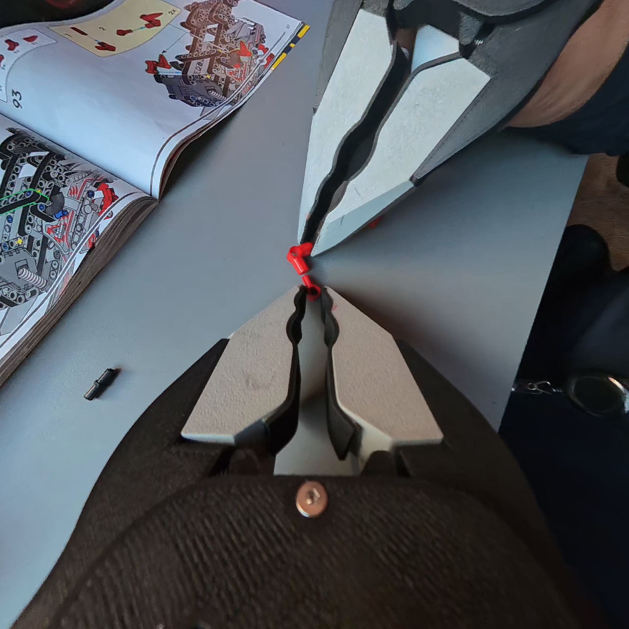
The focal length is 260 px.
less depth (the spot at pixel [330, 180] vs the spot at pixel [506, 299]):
spot at pixel [330, 180]
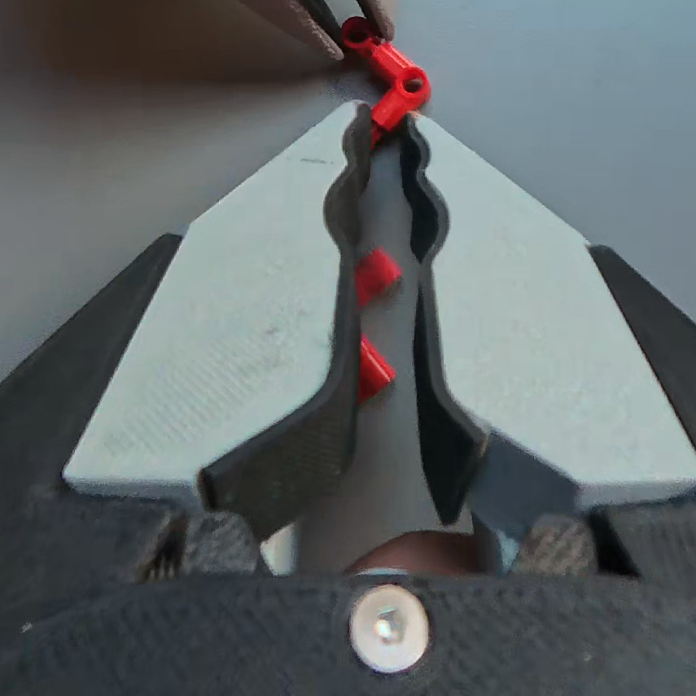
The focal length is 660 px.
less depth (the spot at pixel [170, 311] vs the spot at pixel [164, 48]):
spot at pixel [170, 311]
